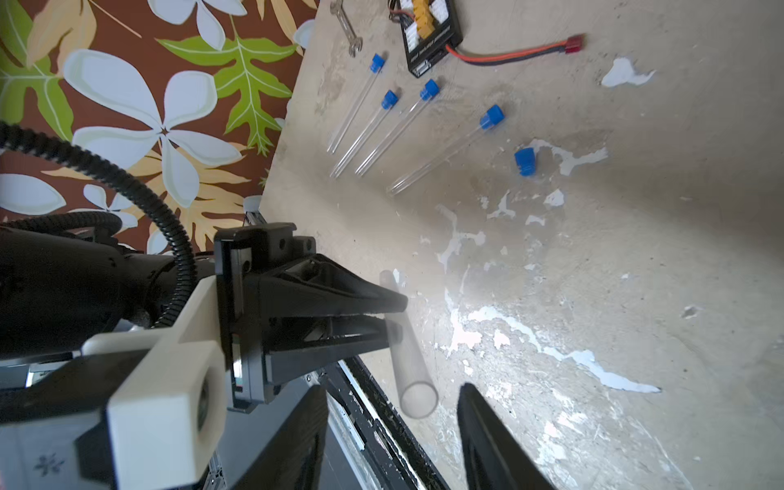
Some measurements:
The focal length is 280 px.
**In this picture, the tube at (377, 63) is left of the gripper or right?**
Left

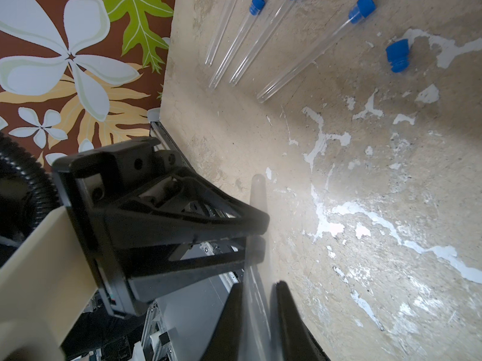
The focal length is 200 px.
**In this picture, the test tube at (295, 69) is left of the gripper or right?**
Right

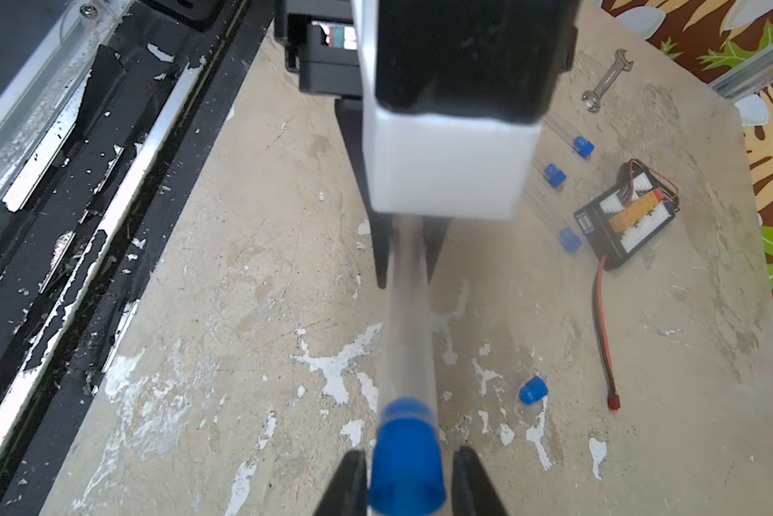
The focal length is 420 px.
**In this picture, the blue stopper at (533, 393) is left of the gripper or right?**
Right

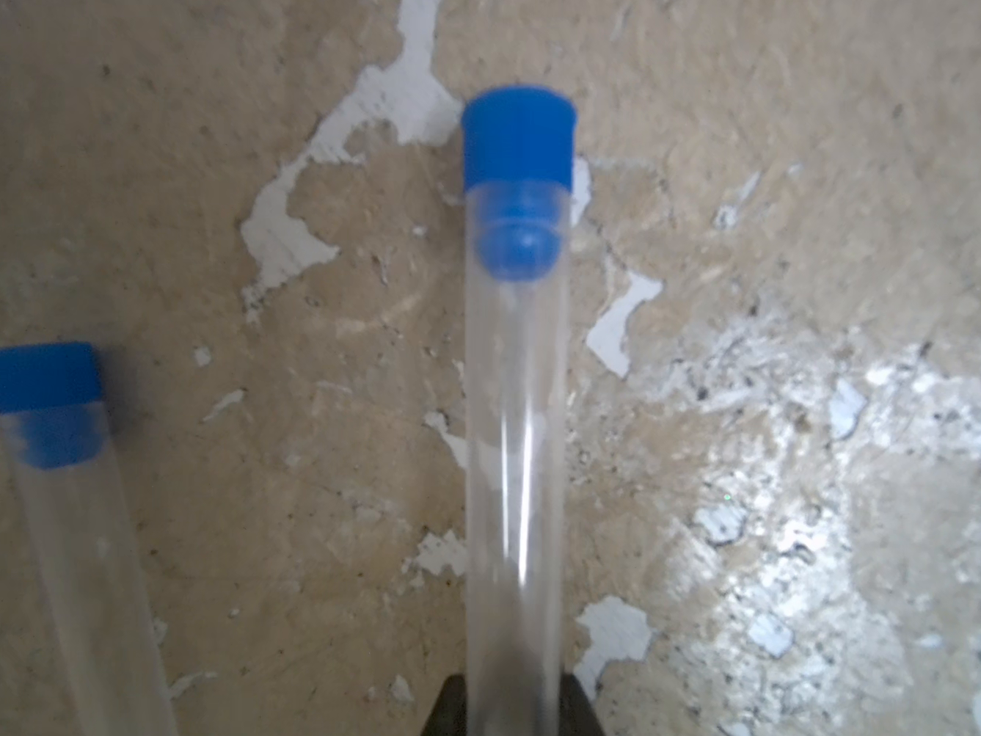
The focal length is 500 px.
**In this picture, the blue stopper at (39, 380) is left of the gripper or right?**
Left

